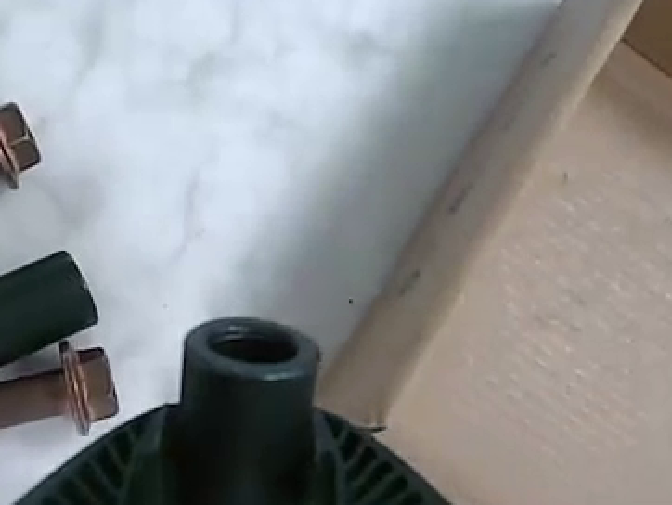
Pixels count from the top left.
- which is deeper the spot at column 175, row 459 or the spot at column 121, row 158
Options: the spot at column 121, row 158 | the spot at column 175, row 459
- the spot at column 121, row 158
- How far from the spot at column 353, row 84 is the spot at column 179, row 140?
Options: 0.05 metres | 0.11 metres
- 0.05 metres
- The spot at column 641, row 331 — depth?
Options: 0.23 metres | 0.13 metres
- 0.23 metres
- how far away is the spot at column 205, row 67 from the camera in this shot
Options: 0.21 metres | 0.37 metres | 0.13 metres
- 0.21 metres
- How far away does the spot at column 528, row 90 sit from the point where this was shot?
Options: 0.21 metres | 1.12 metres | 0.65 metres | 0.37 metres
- 0.21 metres
